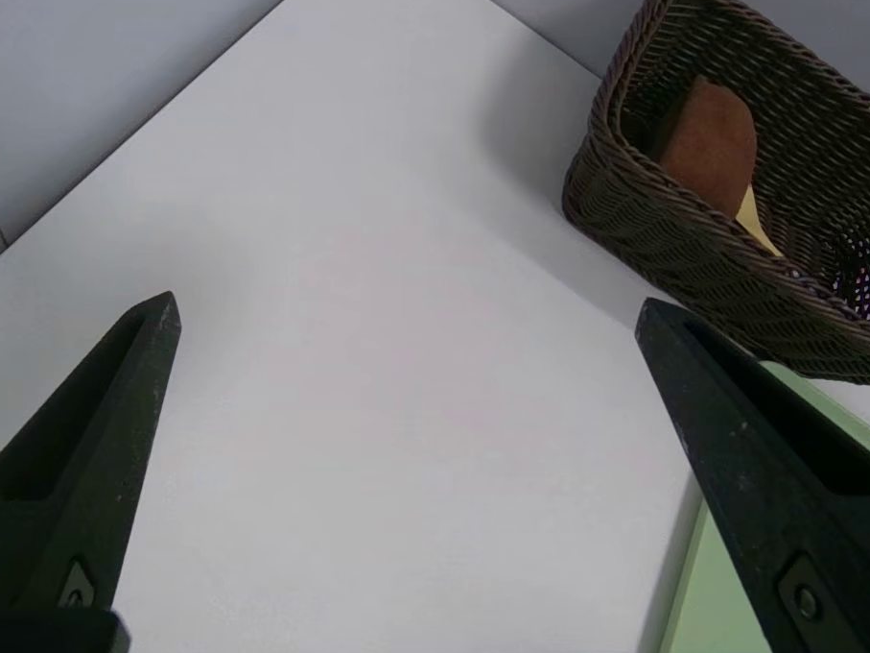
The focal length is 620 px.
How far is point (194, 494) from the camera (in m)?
0.313
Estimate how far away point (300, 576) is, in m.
0.313
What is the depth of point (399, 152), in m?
0.433
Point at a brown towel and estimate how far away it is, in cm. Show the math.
Position in the image: (703, 151)
Opposite edges: (671, 112), (752, 170)
Size in the image = sqrt((752 - 671)^2 + (170 - 112)^2) = 100 px
Actual size: about 6.6 cm
Distance = focal length * actual size / size in the image = 620 * 6.6 / 100 = 40.9 cm
